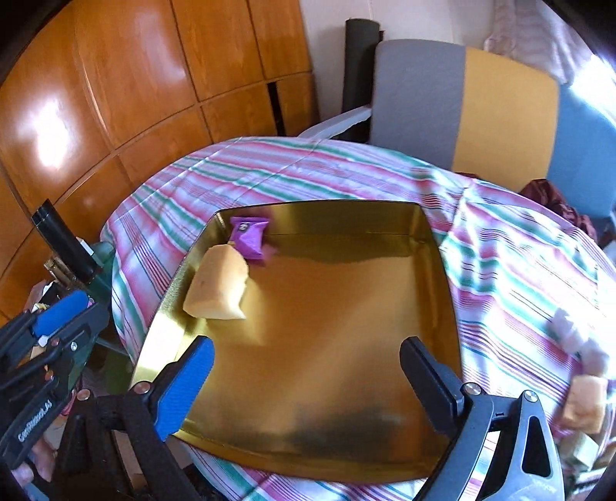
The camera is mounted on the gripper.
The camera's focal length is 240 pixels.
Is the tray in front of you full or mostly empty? The tray is mostly empty, with just a couple of items near one corner.
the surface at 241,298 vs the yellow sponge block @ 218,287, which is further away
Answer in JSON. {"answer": "surface at 241,298"}
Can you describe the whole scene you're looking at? A shiny gold tray sits on a table with a striped cloth, holding a pale bread-like item and a small purple packet. Black gripper arms with blue pads reach in from the lower edge. Behind the table are wooden panelling and a chair back in grey, yellow and blue.
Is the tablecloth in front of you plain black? No, the tablecloth has colourful stripes, including pink, green and white.
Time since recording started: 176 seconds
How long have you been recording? I have been recording for 176 seconds.
